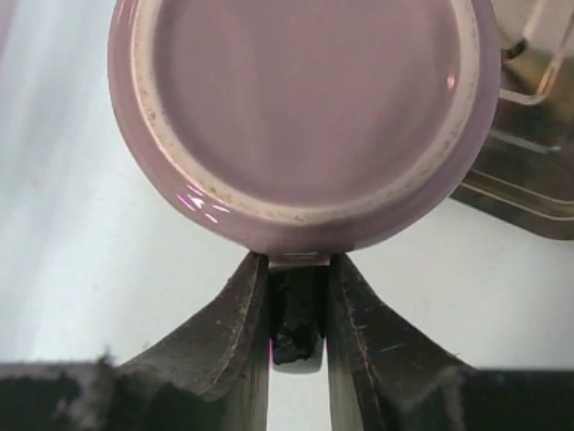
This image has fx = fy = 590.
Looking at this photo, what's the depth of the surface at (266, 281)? 12.3 centimetres
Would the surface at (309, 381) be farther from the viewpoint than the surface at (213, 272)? no
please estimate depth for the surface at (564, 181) 29.5 centimetres
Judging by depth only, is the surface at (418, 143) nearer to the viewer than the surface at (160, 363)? no
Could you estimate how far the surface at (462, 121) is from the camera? 10.9 centimetres
